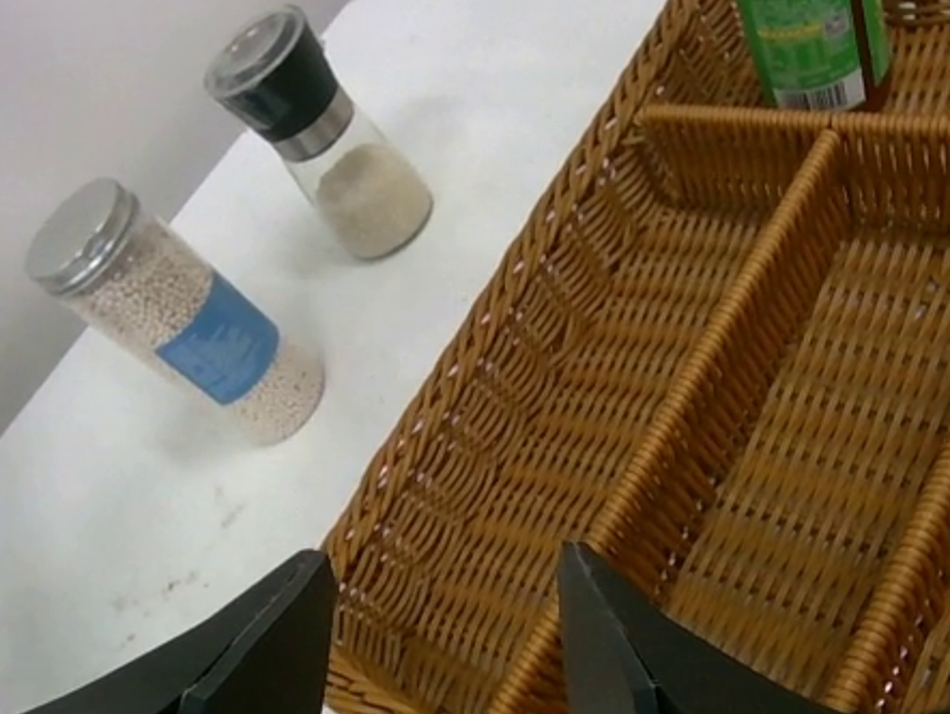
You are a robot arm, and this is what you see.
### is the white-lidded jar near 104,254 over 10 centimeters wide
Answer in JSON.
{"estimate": false}

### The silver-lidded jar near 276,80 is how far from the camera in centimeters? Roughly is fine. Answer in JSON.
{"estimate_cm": 41}

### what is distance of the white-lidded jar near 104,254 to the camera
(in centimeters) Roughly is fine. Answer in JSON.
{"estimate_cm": 36}

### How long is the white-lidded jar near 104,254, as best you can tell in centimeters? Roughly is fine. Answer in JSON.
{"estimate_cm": 16}

